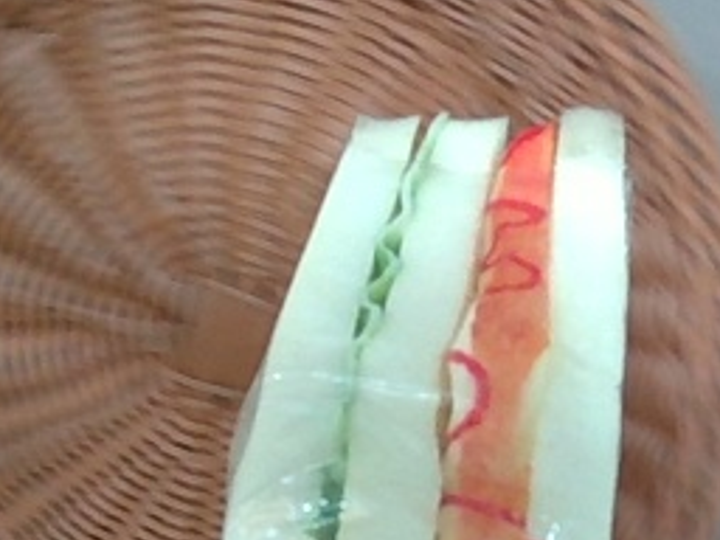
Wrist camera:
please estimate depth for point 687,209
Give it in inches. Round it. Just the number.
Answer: 11
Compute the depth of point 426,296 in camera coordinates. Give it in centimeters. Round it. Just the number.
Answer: 15
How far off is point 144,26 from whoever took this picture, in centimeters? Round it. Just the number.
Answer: 34
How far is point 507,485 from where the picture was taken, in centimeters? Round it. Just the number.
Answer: 14
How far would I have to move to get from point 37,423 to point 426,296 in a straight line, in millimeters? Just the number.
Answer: 231
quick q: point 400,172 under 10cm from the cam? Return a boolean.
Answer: false
